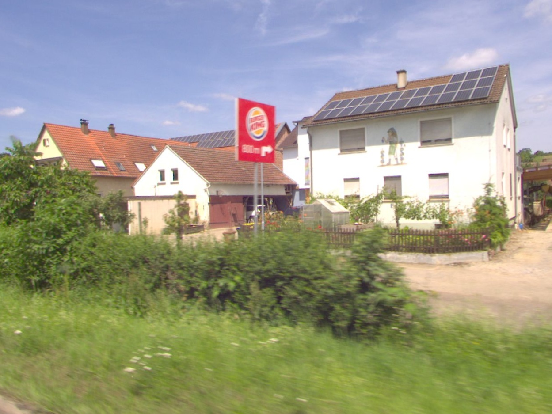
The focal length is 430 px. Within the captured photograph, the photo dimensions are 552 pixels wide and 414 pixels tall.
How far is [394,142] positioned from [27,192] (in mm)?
18245

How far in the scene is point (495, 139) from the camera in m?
21.3

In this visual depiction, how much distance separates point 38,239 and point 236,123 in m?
4.67

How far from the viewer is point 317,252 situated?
228 inches

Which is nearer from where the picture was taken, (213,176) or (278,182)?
(213,176)

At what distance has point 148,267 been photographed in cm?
780

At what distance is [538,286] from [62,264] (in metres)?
11.5

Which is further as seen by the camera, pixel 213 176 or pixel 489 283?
pixel 213 176

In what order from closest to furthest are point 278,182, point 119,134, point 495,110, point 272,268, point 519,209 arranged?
point 272,268, point 495,110, point 519,209, point 278,182, point 119,134

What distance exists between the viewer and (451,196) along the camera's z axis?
74.1 feet

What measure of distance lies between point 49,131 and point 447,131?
3531 centimetres

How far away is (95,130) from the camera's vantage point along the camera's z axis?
147 ft

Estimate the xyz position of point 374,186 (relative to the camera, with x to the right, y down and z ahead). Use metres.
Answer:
(5.71, -1.17, 24.93)

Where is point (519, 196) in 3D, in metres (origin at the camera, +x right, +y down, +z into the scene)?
(18.00, -0.73, 31.79)

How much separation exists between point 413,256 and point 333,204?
8.50m

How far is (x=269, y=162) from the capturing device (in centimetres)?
783

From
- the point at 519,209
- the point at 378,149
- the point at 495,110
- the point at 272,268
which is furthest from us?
the point at 519,209

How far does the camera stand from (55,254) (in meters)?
8.50

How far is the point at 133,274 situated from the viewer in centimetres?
782

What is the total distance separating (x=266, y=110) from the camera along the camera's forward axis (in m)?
7.71

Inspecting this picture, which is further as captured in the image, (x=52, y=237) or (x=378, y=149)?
(x=378, y=149)

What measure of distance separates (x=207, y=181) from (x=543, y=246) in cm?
2154

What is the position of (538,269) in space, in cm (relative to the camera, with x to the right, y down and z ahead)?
(833, 191, 1366)
